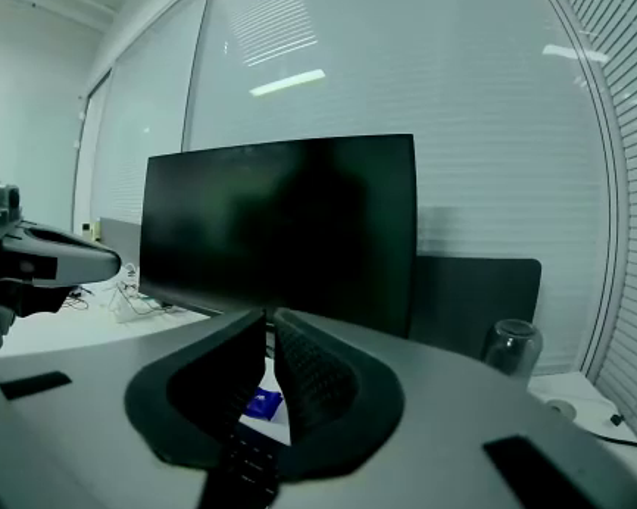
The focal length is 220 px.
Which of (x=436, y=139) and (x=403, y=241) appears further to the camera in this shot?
(x=436, y=139)

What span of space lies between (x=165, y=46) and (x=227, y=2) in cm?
50.4

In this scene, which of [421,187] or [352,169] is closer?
[352,169]

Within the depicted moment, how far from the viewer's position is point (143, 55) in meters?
0.793

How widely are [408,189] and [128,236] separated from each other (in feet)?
3.791

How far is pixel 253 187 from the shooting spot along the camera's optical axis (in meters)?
0.389

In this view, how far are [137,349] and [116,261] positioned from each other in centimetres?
14.6

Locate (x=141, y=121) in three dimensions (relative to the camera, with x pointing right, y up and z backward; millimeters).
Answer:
(-941, 688, -814)

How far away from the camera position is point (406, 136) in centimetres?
33.4

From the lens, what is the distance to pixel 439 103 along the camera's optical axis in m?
0.401

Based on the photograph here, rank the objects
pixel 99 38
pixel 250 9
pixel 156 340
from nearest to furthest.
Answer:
pixel 156 340 < pixel 250 9 < pixel 99 38

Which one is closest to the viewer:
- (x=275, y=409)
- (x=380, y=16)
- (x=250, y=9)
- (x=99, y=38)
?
(x=275, y=409)

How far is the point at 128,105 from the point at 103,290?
1.198m

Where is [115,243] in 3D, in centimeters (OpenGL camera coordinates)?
(-110.3, 0.5, -92.6)

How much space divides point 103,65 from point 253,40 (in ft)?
7.907

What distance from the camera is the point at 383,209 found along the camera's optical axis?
1.169 feet

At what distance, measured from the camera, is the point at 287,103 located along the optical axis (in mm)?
521

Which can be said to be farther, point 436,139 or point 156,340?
point 436,139

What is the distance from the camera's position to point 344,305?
0.384m

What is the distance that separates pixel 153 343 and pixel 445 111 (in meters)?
0.581

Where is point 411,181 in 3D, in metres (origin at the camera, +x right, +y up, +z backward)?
(0.153, 0.111, -0.343)

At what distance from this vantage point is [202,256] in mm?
425

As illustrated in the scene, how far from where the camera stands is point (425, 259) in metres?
0.421
